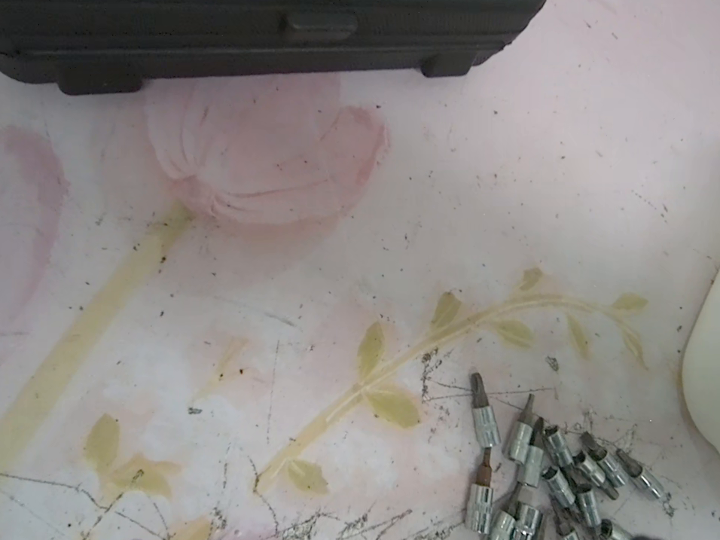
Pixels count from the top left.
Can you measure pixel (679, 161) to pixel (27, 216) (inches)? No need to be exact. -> 15 inches.
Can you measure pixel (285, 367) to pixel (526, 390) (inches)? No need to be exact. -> 5 inches.
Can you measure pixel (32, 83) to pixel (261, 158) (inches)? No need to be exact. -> 3 inches.
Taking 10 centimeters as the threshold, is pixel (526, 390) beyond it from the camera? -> Yes.
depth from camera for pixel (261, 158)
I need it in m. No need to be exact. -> 0.24 meters.
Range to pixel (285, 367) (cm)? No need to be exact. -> 22 centimeters.
